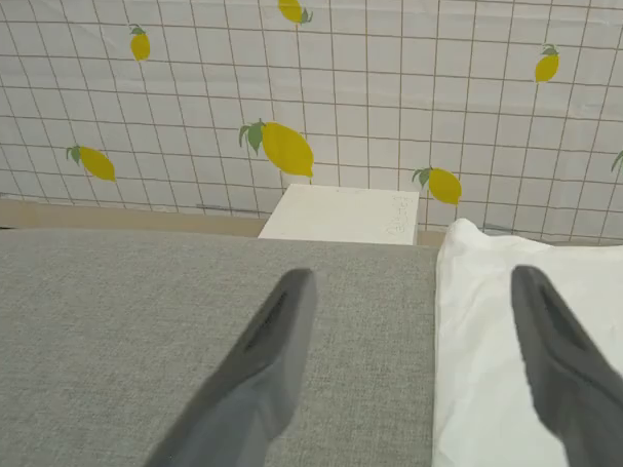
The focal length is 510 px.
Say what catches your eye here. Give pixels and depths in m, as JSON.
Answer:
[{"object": "lemon-patterned panel", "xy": [356, 49], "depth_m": 0.738}, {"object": "white block", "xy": [341, 211], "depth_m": 0.805}]

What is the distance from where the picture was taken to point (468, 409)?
20.4cm

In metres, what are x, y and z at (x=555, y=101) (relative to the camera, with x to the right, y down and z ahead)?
(0.358, -0.197, 0.702)

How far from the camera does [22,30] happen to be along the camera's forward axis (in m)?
0.85

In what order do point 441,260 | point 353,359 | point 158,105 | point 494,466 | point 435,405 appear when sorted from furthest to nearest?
point 158,105 > point 441,260 > point 353,359 > point 435,405 > point 494,466

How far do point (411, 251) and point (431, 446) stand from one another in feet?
0.52

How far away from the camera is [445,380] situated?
220 mm

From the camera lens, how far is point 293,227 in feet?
2.56

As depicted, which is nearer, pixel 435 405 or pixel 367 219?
pixel 435 405

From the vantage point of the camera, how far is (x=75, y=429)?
0.22 meters

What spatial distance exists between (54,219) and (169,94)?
1.289ft

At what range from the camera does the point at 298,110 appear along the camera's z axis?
0.81m

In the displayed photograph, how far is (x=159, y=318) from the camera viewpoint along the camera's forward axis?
28.3 cm

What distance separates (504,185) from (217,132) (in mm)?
480

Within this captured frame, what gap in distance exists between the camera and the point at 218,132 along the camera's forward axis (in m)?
0.87

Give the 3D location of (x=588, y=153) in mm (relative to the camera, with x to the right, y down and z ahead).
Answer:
(427, -126, 729)

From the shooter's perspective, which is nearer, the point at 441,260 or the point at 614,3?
the point at 441,260

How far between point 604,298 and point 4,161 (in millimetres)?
1051
